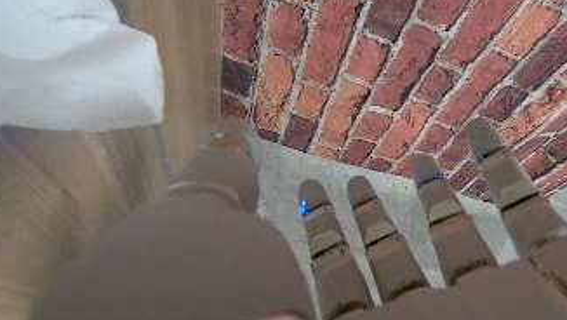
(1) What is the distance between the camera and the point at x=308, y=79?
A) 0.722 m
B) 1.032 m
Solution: A) 0.722 m
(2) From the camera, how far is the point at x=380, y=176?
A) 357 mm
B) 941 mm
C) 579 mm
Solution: B) 941 mm
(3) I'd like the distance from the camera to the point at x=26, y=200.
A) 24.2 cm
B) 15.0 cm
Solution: A) 24.2 cm
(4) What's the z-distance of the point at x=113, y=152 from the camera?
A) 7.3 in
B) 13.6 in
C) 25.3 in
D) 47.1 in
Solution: B) 13.6 in
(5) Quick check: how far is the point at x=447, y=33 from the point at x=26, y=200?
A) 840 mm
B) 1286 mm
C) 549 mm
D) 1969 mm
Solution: C) 549 mm
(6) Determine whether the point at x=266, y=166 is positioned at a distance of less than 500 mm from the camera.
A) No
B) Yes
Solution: A) No
